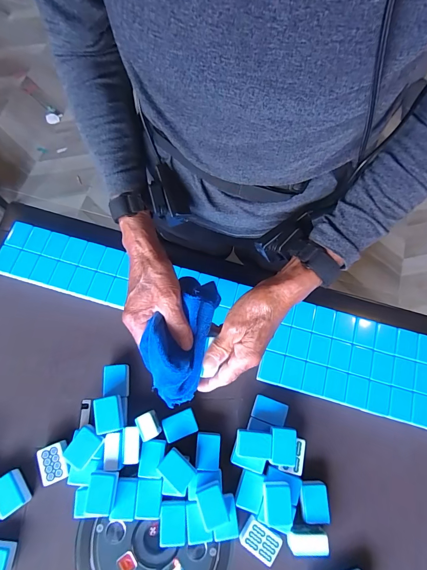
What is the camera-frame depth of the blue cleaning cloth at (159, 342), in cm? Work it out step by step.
Edges: (194, 278), (162, 400)
Actual size parallel to the image plane ~ 15.1 cm
Apparent size = sqrt((194 - 162)**2 + (400 - 278)**2) = 126 px
Focal length ~ 320 px
Depth = focal length * actual size / apparent size = 320 * 15.1 / 126 = 38.3 cm
